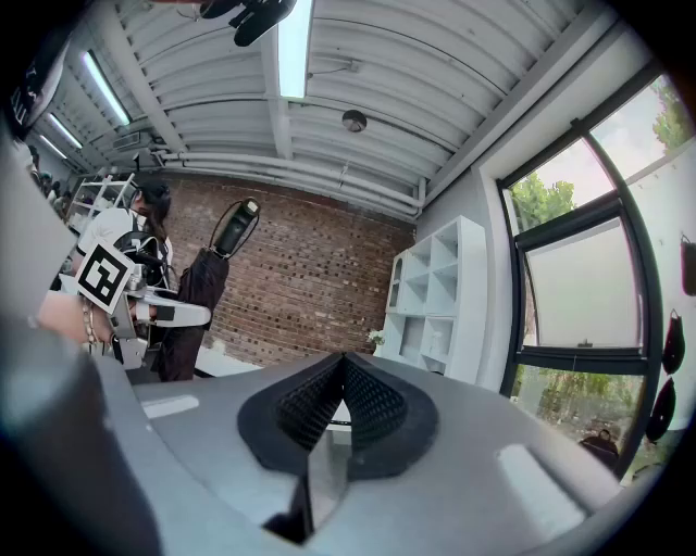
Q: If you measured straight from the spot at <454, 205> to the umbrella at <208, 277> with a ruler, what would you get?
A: About 187 centimeters
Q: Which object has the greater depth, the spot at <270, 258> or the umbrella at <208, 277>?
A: The spot at <270, 258>
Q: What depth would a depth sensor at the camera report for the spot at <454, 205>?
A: About 140 centimeters
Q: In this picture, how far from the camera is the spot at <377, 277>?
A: About 185 centimeters
